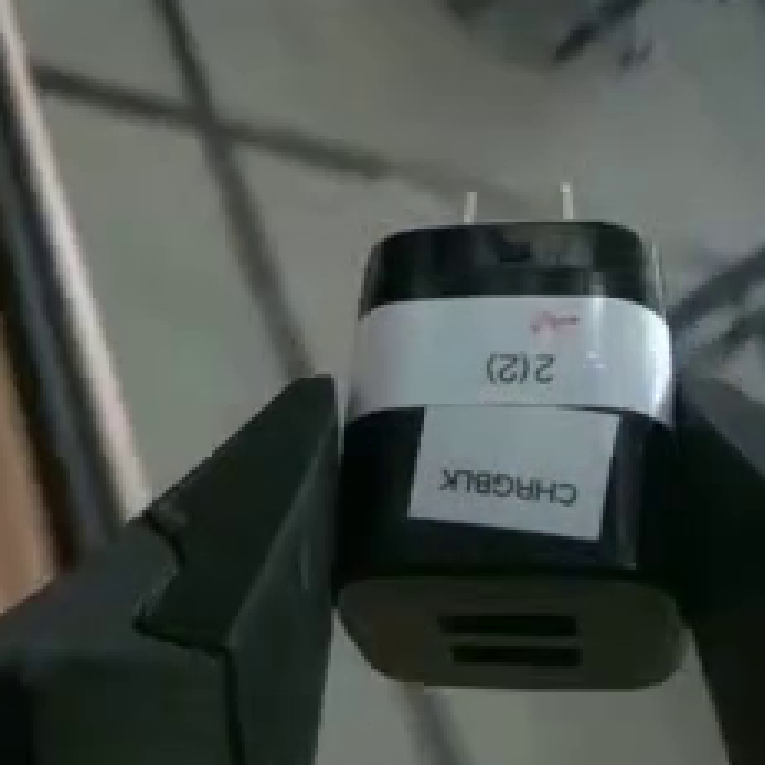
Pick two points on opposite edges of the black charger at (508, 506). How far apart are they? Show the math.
Physical span: about 4.7 cm
Edges: (508, 226), (508, 687)
Apparent span = 687 - 226 = 461 px
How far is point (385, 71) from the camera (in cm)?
276.1
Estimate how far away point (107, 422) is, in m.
0.360
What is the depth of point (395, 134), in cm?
262.2
